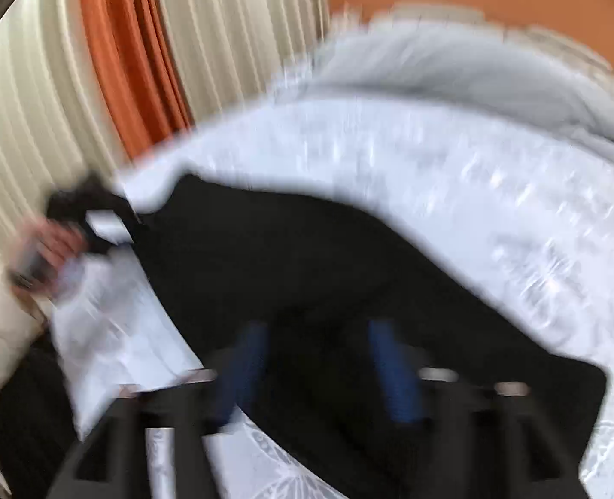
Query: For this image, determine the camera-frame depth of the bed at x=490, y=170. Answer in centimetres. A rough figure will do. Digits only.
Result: 36
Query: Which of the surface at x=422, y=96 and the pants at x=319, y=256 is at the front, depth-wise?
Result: pants at x=319, y=256
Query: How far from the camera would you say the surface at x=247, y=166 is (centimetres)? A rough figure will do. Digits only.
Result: 49
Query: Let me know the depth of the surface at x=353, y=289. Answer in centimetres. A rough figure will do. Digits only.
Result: 24
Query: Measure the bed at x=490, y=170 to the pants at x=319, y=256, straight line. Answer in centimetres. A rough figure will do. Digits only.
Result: 35
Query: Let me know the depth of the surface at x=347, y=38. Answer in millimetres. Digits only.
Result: 702
